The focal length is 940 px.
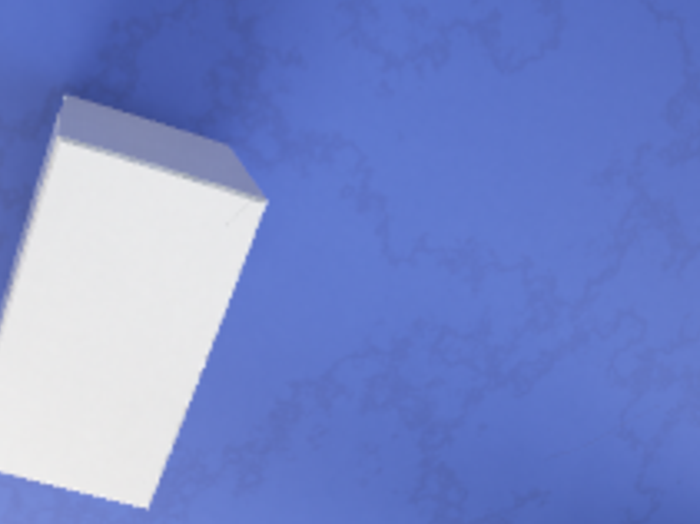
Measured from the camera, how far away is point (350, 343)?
0.790 feet

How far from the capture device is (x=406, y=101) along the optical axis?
0.22 meters

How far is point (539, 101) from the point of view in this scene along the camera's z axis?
233 mm

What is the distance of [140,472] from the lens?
0.593 ft

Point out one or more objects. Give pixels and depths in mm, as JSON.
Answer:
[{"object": "box", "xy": [111, 303], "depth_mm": 168}]

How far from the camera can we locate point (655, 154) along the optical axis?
0.809ft

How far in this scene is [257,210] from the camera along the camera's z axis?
0.556ft
